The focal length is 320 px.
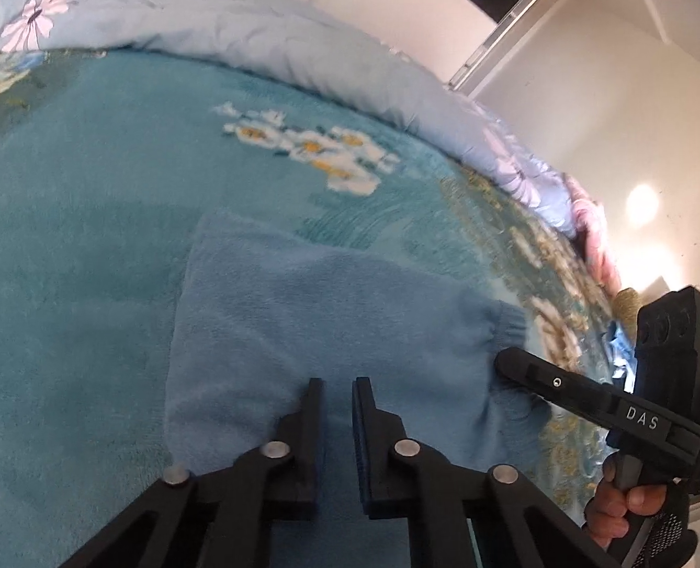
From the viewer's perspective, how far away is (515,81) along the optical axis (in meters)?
2.487

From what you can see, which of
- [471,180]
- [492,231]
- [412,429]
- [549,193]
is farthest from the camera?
[549,193]

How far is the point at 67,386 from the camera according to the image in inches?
3.68

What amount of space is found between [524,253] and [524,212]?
8.83 inches

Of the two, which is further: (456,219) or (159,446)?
(456,219)

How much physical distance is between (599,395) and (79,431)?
0.805ft

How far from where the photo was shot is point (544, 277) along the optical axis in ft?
1.545

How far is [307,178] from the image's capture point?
277 mm

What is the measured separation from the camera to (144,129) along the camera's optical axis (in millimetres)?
208

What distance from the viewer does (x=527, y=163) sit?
2.458 feet

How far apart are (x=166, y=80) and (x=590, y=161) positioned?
276.1cm

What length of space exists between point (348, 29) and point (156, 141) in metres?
1.036

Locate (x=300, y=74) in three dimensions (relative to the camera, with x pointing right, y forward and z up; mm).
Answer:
(-66, 380, 298)

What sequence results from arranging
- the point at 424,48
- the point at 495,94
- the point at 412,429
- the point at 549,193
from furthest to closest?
the point at 495,94 → the point at 424,48 → the point at 549,193 → the point at 412,429

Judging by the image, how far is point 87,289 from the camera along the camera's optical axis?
123mm

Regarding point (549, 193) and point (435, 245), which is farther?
point (549, 193)

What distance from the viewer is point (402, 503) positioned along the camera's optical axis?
63 millimetres

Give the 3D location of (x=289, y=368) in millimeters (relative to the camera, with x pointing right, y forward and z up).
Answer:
(-22, 114, -31)

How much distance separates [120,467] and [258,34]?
19.63 inches

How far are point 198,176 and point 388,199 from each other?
191mm

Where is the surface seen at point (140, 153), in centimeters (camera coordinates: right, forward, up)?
(-15.7, 19.3, 10.3)

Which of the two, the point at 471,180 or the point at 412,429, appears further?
the point at 471,180

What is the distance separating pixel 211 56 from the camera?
31.9cm
